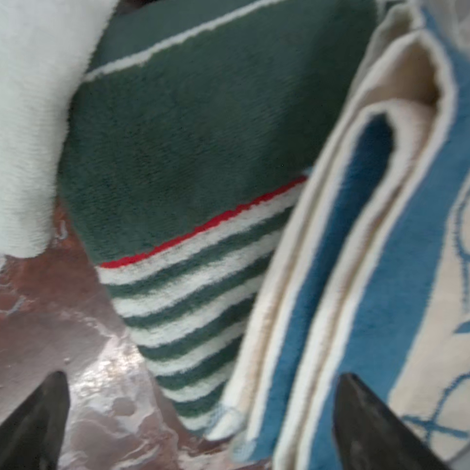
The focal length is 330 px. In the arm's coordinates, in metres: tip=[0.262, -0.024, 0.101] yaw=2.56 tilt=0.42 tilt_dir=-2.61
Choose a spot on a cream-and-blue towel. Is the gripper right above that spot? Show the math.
Cream-and-blue towel: pixel (386, 296)
Spot straight below the gripper: (178, 298)
Error right in the image ≈ 0.076 m
Error up in the image ≈ 0.013 m
Image right, in the arm's axes = (cos(yaw), sin(yaw)) = (cos(2.56), sin(2.56)) = (-0.836, 0.549)
Image up, in the arm's axes = (-sin(yaw), cos(yaw)) = (-0.549, -0.836)
Move = error right × image right + error up × image up = 0.076 × (-0.836, 0.549) + 0.013 × (-0.549, -0.836) = (-0.071, 0.031) m
Goal = tip + move = (0.262, -0.024) + (-0.071, 0.031) = (0.191, 0.007) m
Length of the move = √((-0.071)² + 0.031²) = 0.077 m
Lined up (within 0.02 m)? 0.077 ≥ 0.02, so no
